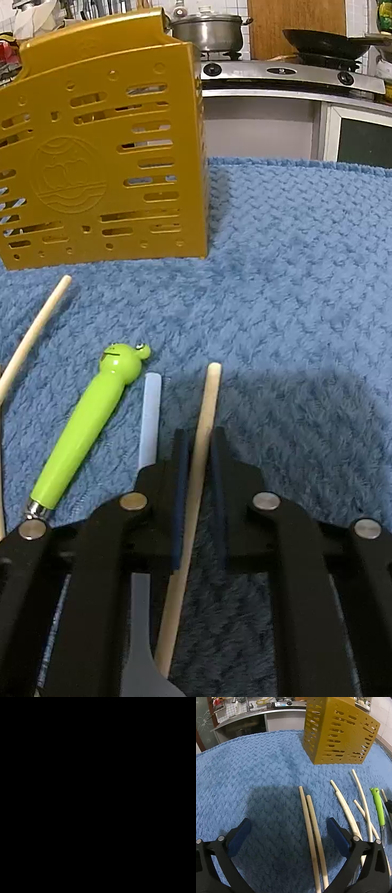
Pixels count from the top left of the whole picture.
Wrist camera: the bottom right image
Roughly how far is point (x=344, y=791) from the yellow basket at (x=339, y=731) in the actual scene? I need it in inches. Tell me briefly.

Best guess: 3.9 in.

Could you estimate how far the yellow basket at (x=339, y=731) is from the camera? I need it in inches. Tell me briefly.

4.3 in from the camera.

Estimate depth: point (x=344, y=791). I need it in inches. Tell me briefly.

5.4 in.

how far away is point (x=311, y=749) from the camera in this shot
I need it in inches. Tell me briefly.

Around 6.2 in.

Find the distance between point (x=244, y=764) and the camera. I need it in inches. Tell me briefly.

Estimated at 6.3 in.

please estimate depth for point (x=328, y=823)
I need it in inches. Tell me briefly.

Roughly 4.1 in from the viewpoint.

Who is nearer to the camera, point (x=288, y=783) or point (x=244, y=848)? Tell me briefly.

Point (x=244, y=848) is nearer the lens.

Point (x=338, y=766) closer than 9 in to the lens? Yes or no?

yes

